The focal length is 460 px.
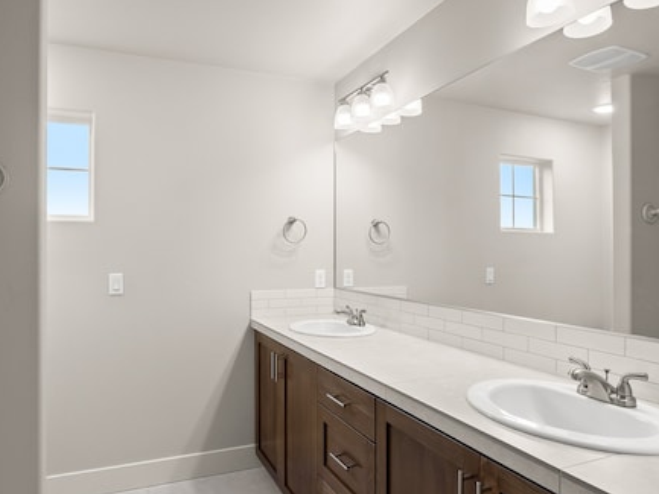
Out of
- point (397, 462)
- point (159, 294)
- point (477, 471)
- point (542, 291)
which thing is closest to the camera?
point (477, 471)

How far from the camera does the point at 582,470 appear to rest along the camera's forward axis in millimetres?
978

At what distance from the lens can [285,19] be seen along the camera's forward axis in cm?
233

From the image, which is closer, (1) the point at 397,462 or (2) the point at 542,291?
(1) the point at 397,462

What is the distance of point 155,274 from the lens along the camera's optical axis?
265 cm

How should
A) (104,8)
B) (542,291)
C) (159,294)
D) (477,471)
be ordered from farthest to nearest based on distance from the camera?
(159,294)
(104,8)
(542,291)
(477,471)

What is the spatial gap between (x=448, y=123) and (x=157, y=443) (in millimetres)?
2383

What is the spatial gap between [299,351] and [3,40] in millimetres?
1758

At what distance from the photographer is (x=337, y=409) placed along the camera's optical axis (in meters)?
1.86

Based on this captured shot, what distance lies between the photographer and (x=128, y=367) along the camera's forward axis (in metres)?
2.58

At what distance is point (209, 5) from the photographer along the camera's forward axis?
7.16ft

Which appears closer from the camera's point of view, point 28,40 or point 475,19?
point 28,40

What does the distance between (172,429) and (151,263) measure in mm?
995

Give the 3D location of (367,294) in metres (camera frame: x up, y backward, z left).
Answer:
(-0.29, -2.85, -0.22)

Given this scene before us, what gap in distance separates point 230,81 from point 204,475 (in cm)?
243

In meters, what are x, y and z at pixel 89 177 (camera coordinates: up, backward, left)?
(0.40, -2.54, 1.38)

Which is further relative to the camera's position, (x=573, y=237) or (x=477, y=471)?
(x=573, y=237)

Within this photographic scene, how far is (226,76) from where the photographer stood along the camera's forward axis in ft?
9.38

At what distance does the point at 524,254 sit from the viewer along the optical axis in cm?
193

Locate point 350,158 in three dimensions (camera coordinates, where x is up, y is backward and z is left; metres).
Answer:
(0.58, -3.04, -0.13)

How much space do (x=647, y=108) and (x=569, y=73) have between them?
0.30 m

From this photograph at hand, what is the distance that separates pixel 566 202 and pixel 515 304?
441 millimetres

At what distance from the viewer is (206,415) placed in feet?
9.09
